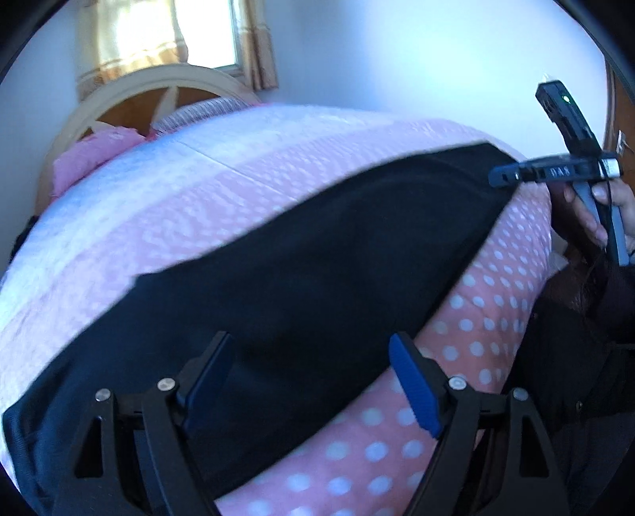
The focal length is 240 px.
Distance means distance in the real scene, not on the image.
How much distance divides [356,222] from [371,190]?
65 millimetres

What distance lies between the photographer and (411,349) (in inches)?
3.59

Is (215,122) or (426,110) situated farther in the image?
(426,110)

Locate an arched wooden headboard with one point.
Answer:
(131, 95)

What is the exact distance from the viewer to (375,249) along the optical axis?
0.183 metres

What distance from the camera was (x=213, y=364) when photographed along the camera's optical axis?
84 mm

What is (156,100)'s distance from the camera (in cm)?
113.3

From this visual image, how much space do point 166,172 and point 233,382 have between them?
504 millimetres

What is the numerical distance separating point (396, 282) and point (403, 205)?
10.1 centimetres

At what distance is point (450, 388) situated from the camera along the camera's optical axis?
0.065 m

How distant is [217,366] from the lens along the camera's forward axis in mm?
88

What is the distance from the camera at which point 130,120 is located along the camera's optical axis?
3.572 feet

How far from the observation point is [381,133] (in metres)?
0.492

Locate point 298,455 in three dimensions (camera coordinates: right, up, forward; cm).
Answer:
(-0.6, -9.3, 9.7)

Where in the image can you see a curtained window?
(166, 31)

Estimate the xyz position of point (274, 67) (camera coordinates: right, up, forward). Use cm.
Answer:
(-29.0, 172.4, 151.1)

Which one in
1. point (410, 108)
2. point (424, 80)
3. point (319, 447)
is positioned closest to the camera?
point (319, 447)

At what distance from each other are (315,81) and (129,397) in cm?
257.5

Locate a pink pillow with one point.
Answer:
(95, 153)

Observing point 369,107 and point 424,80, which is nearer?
point 424,80
